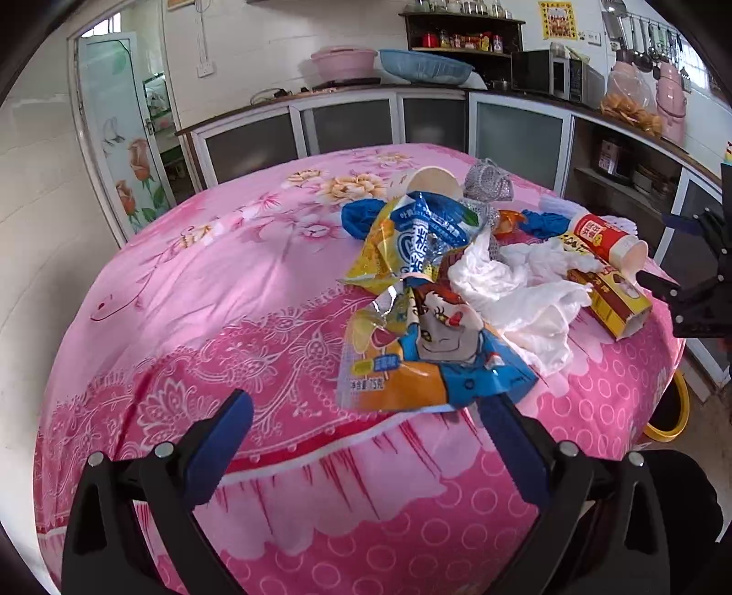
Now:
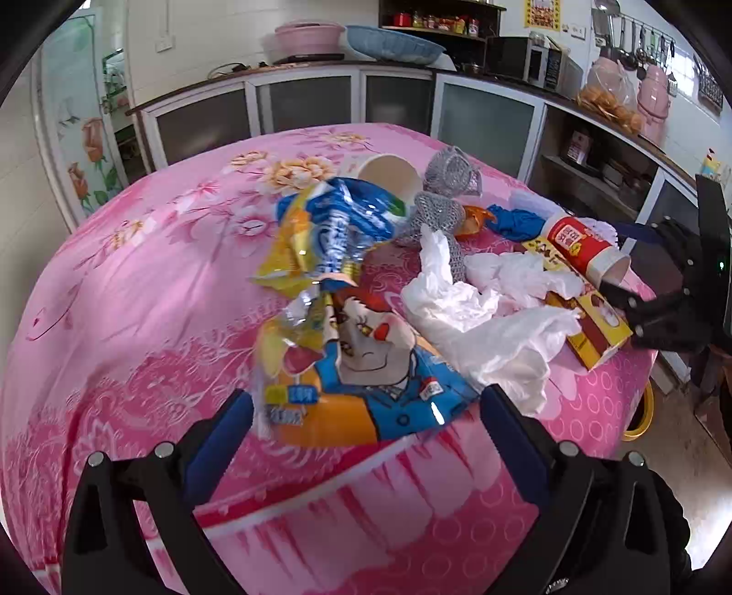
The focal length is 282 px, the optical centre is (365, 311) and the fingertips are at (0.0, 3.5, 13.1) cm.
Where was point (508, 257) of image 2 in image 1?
[536, 245]
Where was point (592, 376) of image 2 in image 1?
[617, 345]
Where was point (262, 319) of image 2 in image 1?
[332, 299]
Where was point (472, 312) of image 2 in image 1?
[505, 285]
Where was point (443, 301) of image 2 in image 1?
[481, 275]
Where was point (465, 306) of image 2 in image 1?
[500, 280]
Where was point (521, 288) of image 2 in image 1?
[547, 266]
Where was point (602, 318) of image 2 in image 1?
[623, 292]
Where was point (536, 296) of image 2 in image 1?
[560, 273]
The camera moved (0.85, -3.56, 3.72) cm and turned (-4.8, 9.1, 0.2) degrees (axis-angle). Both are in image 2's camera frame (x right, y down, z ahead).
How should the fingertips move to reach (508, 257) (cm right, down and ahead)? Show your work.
In image 1: (536, 245)
Lens distortion: too large to triangulate
Estimated depth: about 18.0 cm
Right of the camera: about 10.1 cm
Down from the camera: about -3.8 cm
From the fingertips = (right, down, depth) - fingertips = (10.1, -3.8, 18.0) - (0.0, 3.5, 13.1) = (10.1, -7.3, 4.9) cm
Between the fingers? no
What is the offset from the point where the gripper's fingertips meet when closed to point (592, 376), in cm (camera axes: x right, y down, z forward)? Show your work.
In image 1: (617, 345)
Lens distortion: too large to triangulate
Estimated depth: about 15.5 cm
Right of the camera: about 16.9 cm
Down from the camera: about 4.8 cm
From the fingertips = (right, down, depth) - fingertips = (16.9, 4.8, 15.5) - (0.0, 3.5, 13.1) = (16.9, 1.3, 2.4) cm
Between the fingers? no
